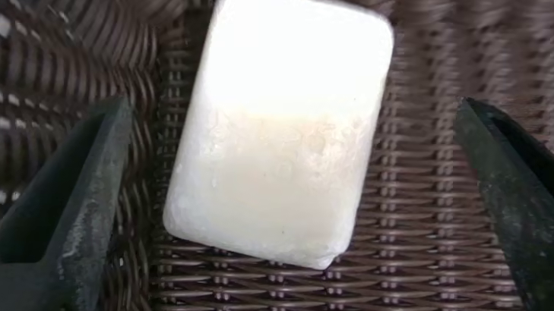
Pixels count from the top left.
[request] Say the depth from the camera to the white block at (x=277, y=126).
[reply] 15.5 centimeters
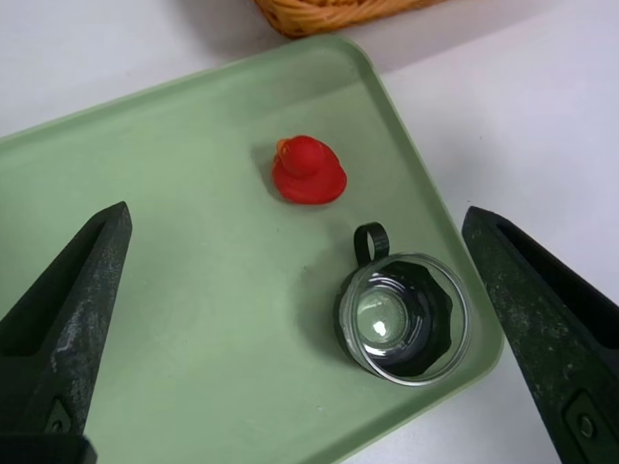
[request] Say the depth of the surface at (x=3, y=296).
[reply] 25.1 centimeters
